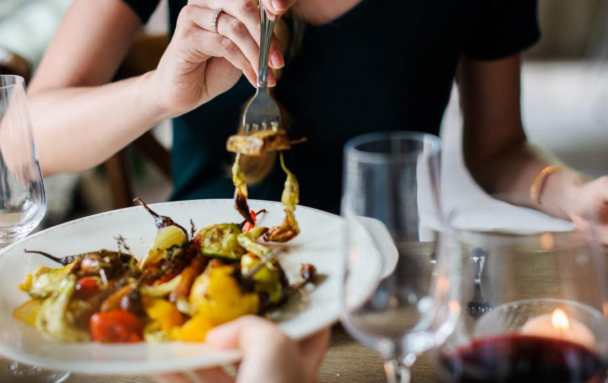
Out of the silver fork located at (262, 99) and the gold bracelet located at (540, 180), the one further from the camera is the gold bracelet.
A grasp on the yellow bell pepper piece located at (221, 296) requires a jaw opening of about 42 mm.
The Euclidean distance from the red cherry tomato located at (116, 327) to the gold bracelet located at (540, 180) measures 642 mm.
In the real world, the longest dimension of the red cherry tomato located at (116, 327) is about 38 mm.
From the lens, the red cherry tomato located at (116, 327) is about 702 mm away.
